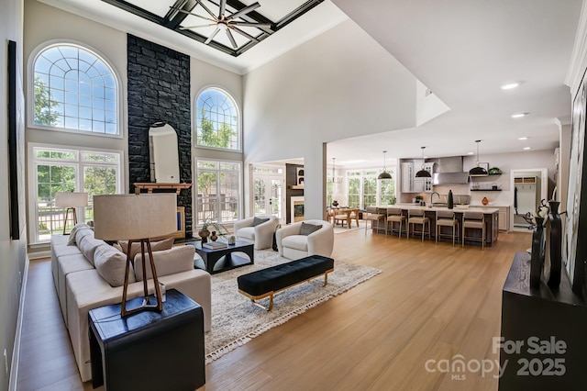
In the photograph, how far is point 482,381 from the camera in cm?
192

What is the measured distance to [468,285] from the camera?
3734 mm

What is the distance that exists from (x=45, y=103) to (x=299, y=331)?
6.99 metres

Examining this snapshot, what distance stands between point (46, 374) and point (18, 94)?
2625 mm

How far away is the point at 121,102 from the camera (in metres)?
6.57

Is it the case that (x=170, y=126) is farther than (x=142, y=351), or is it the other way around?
(x=170, y=126)

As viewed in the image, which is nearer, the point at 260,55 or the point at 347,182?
the point at 260,55

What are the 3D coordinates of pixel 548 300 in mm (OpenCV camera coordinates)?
(1432, 589, 1472)

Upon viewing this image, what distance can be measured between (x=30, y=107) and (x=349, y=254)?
7235mm

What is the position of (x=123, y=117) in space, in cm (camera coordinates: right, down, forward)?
(-426, -197, 658)

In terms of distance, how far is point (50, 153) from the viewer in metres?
5.70

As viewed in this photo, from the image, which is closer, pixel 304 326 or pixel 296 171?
pixel 304 326

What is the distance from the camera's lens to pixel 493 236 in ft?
21.8

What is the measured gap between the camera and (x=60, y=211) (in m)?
5.77

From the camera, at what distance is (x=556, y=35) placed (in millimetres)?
2119

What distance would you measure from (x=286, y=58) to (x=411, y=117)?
4.32 meters

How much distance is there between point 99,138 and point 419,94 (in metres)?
7.17

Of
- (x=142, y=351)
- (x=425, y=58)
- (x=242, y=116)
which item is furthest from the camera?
(x=242, y=116)

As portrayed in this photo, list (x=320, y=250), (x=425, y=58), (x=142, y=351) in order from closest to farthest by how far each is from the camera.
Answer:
(x=142, y=351)
(x=425, y=58)
(x=320, y=250)

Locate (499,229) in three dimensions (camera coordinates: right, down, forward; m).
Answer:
(6.58, 1.10, 8.39)

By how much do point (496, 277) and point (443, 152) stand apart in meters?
5.55

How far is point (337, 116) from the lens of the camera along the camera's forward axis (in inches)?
256

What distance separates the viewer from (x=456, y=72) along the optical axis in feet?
9.24
